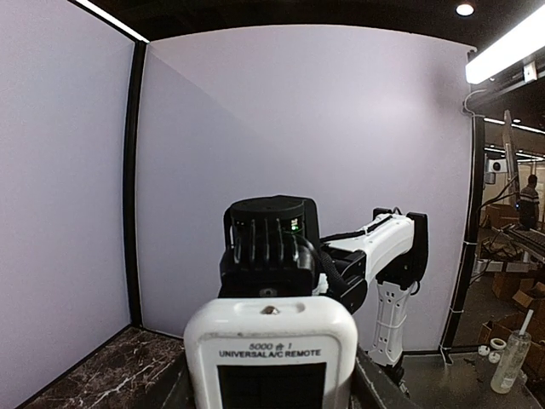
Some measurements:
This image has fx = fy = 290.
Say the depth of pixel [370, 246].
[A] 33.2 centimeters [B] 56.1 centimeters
A

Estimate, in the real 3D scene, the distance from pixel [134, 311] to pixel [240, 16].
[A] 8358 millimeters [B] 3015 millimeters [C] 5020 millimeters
B

